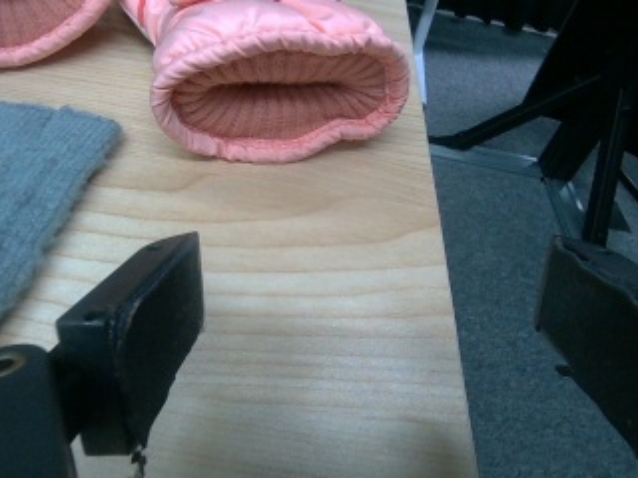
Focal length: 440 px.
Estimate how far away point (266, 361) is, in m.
0.123
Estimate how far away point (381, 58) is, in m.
0.158
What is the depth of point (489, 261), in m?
0.968
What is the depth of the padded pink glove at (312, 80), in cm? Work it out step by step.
True size ≈ 9.4 cm
Opposite edges: (154, 80), (407, 80)
Size in the image = 407 − 154 = 253 px
Depth = focal length × true size / size in the image = 440 × 9.4 / 253 = 16.3 cm
